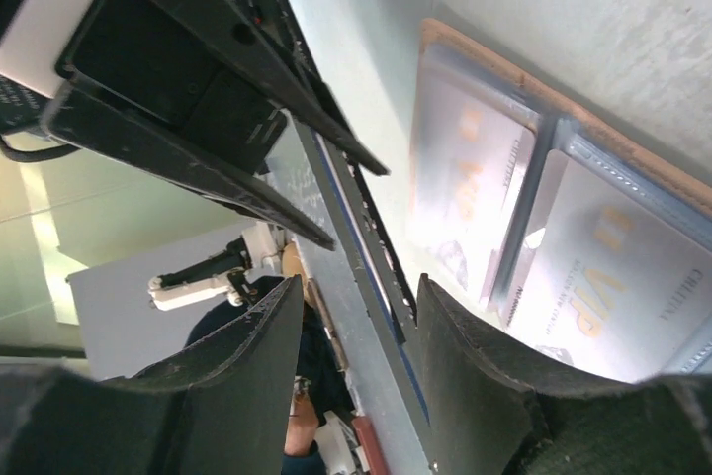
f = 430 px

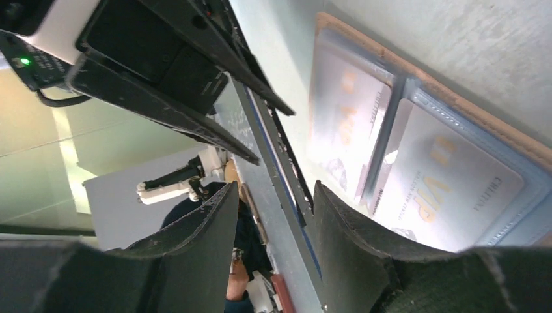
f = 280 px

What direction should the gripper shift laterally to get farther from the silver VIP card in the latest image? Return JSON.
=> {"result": "left"}
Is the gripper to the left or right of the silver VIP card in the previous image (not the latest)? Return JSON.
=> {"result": "left"}
